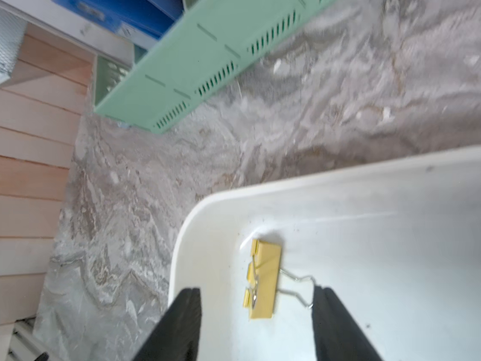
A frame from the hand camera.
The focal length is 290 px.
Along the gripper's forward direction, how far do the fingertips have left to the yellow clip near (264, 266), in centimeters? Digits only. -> 9.7
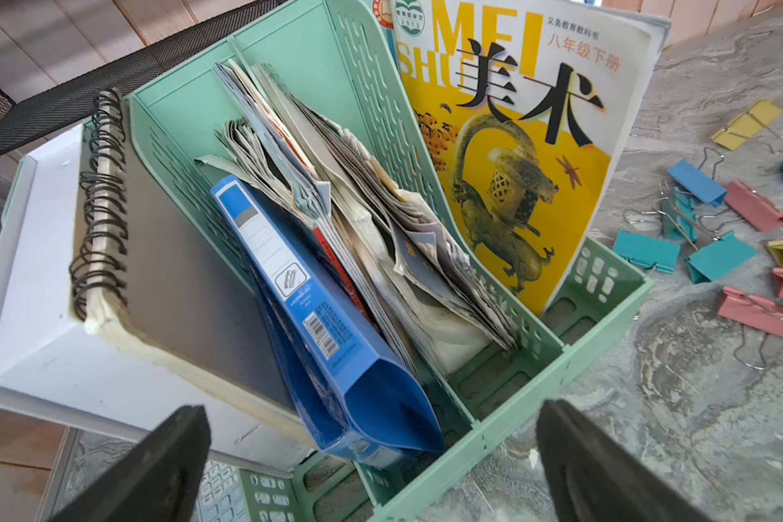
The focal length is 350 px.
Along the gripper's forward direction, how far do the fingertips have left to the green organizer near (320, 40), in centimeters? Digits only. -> 25.9
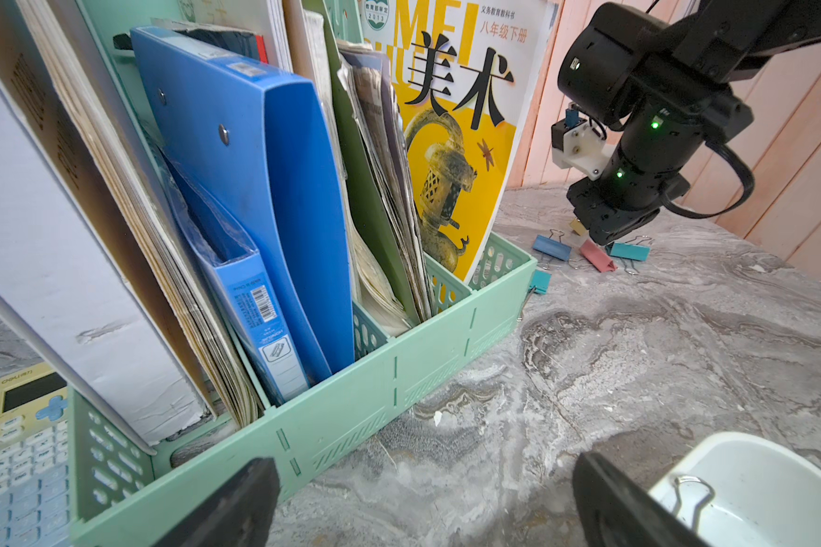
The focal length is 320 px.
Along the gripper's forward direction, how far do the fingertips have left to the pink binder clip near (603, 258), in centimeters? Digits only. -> 34.0
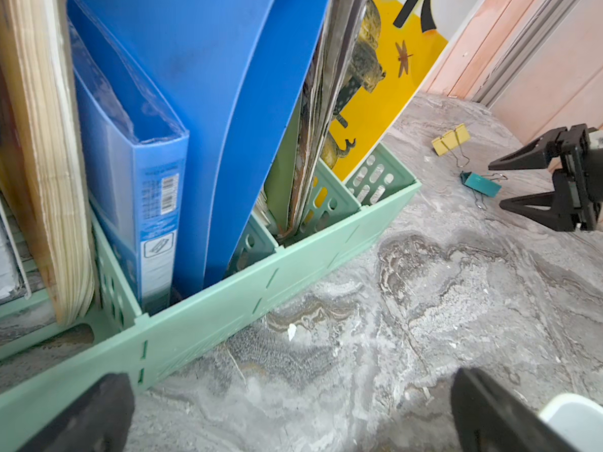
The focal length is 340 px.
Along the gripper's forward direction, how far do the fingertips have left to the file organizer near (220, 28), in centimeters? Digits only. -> 4.9
